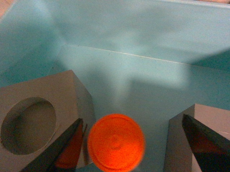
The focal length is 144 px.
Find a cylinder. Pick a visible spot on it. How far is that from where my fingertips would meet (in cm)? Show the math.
Where the fingertips would meet: pixel (126, 119), depth ~ 10.0 cm
Cylinder: pixel (115, 141), depth ~ 11.0 cm
Forward = object depth - fingertip depth = 11.0 - 10.0 = 1.0 cm
Right of the fingertips ~ -0.7 cm
Down from the fingertips ~ 1.9 cm
Straight-line distance = sqrt(forward**2 + right**2 + down**2) = sqrt(1.0**2 + (-0.7)**2 + 1.9**2) = 2.3 cm
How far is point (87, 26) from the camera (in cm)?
21.8
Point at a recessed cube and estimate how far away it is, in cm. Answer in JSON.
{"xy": [36, 114], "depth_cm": 13.7}
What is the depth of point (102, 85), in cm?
23.2
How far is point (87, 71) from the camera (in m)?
0.243
